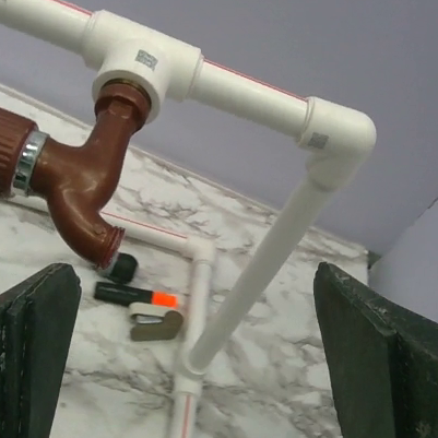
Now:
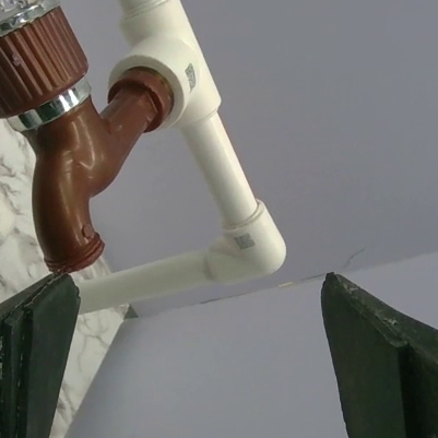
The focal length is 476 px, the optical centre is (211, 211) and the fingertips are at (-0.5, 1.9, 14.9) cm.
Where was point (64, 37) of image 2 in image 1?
out of view
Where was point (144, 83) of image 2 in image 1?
[109, 95]
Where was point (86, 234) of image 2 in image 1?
[99, 231]
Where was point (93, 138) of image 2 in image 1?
[77, 163]
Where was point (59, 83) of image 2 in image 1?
[14, 145]
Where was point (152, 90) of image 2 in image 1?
[116, 95]
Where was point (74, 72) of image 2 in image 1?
[20, 131]
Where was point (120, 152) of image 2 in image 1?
[109, 159]
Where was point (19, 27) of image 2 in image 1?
out of view
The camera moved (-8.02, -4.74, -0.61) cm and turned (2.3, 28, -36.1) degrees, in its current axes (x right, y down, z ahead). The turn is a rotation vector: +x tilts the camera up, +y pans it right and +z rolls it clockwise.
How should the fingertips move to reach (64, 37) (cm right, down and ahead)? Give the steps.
Match in image 1: out of view, so can't triangulate
Estimated depth ≈ 14.5 cm
Right of the camera = (x − centre x) × depth / focal length = (64 − 211) × 14.5 / 476 = -4.5 cm
Down from the camera = (y − centre y) × depth / focal length = (37 − 211) × 14.5 / 476 = -5.3 cm
From the fingertips = (right, down, depth) − fingertips = (-4.5, -5.3, 14.5) − (-0.5, 1.9, 14.9) = (-4.0, -7.2, -0.4) cm
Between the fingers? no
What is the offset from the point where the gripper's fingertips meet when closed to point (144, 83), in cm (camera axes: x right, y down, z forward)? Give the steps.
Match in image 1: (109, 95)
Lens distortion: small
Without the rotation = (109, 95) rotated by (-2.3, -28, 36.1) degrees = (-53, -33)
Parallax in x = -53 − 144 = -197 px
Pixels from centre = -53 − 211 = -264 px
Depth = (focal length × move right − pixels from centre × move ahead) / parallax = (476 × (-8.02) − (-264) × (-0.61)) / (-197) = (-3817.52 − 161.04) / (-197) = -3978.56 / (-197) = 20.2 cm
Right of the camera = (x − centre x) × depth / focal length = (144 − 211) × 20.2 / 476 = -2.8 cm
Down from the camera = (y − centre y) × depth / focal length = (83 − 211) × 20.2 / 476 = -5.4 cm
From the fingertips = (right, down, depth) − fingertips = (-2.8, -5.4, 20.2) − (-0.5, 1.9, 14.9) = (-2.3, -7.3, 5.3) cm
Between the fingers? no
